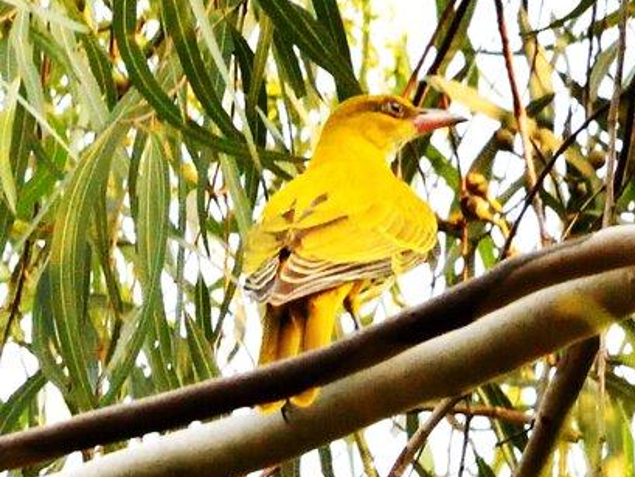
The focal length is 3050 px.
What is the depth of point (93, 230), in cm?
214.5
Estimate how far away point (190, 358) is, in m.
2.208
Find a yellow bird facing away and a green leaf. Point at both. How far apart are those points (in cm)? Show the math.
Yellow bird facing away: pixel (339, 226), depth: about 235.0 cm
Green leaf: pixel (78, 260), depth: about 208.5 cm
Gap across the image: about 15.8 cm
Depth gap = 235.0 - 208.5 = 26.5 cm
Distance = sqrt(gap across the image^2 + depth gap^2) = sqrt(15.8^2 + 26.5^2) = 30.9 cm
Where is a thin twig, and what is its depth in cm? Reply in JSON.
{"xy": [517, 103], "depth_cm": 211.9}
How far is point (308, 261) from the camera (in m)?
2.218
